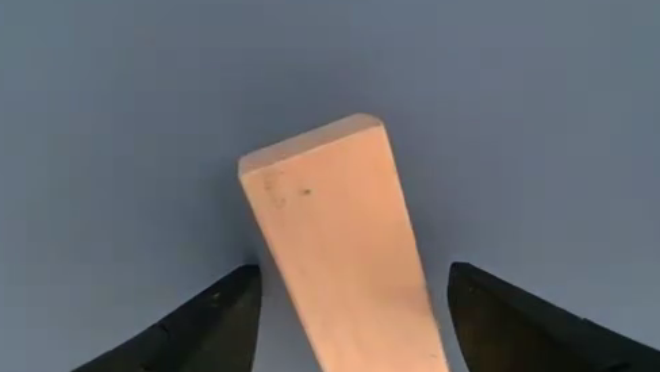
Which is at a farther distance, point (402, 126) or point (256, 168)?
point (402, 126)

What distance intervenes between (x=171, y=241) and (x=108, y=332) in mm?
28

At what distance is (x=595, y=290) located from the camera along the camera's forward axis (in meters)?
0.125

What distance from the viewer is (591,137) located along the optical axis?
0.355 ft

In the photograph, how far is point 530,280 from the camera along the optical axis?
120mm

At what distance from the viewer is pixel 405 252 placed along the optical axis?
84 millimetres

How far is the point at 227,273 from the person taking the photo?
0.098 meters

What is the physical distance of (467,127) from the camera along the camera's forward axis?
0.100 m

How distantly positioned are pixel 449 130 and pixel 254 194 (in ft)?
0.159

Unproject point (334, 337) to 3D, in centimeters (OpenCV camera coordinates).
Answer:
(0.1, 3.1, 8.8)

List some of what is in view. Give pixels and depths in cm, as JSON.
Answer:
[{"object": "tan wooden bar", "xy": [340, 279], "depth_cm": 8.3}]

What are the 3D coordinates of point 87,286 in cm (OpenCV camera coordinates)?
(-5.3, 2.2, 9.2)

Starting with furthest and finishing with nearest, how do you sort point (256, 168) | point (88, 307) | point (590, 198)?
point (590, 198)
point (88, 307)
point (256, 168)

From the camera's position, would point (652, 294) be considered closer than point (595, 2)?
No

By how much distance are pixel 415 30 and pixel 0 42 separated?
0.076m

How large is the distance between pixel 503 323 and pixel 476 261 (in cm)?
3.7

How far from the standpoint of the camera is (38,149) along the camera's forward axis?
0.265 feet

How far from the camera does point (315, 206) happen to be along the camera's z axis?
77 millimetres
